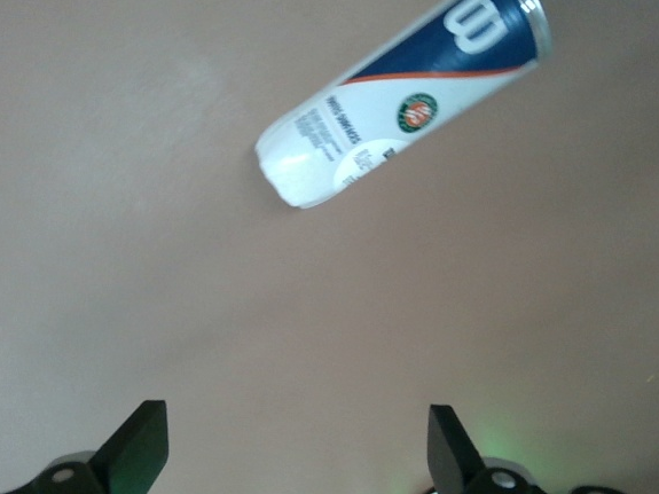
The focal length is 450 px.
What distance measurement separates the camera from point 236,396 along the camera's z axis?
526 mm

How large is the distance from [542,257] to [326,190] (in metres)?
0.242

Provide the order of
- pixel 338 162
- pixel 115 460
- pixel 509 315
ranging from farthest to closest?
pixel 509 315
pixel 338 162
pixel 115 460

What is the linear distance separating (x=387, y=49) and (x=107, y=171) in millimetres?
270

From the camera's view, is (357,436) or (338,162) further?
(357,436)

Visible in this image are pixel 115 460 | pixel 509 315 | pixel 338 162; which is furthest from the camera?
pixel 509 315

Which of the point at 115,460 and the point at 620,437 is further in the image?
the point at 620,437

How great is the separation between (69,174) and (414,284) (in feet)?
1.140

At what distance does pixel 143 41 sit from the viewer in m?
0.359

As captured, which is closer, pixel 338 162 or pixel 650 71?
pixel 338 162

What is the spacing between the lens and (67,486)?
0.323ft

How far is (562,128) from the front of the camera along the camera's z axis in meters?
0.388

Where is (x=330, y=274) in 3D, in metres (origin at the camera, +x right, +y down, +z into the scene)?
(0.001, 0.028, 0.452)

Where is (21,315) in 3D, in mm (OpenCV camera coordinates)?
(-337, 75, 477)

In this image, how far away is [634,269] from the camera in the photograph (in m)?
0.447

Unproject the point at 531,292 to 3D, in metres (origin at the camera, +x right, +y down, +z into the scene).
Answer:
(0.210, 0.048, 0.460)

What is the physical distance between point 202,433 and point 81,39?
0.451 metres

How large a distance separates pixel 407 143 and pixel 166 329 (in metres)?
0.327

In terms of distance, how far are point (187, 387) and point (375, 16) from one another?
438mm

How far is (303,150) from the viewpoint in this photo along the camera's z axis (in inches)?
12.81

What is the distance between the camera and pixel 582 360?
19.61 inches

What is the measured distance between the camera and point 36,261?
448 mm

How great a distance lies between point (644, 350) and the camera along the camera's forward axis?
49.1cm
